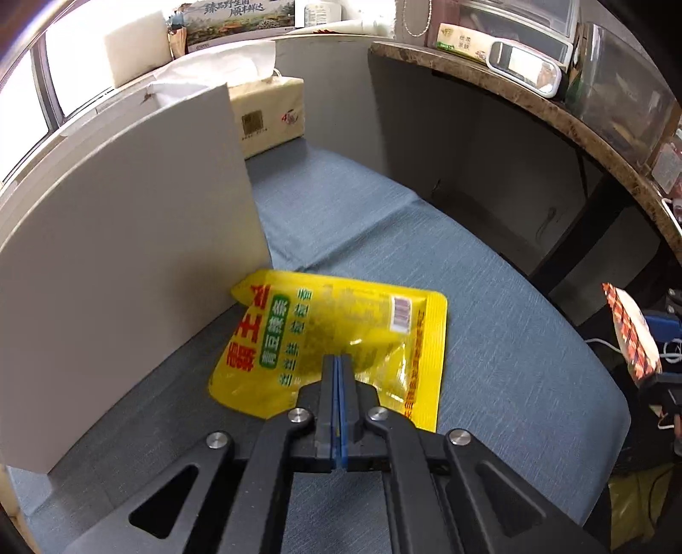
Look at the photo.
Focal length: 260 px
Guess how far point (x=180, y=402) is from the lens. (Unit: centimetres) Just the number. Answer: 13.0
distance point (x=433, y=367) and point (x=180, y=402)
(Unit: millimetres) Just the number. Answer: 153
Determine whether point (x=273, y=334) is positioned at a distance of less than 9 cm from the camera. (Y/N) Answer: N
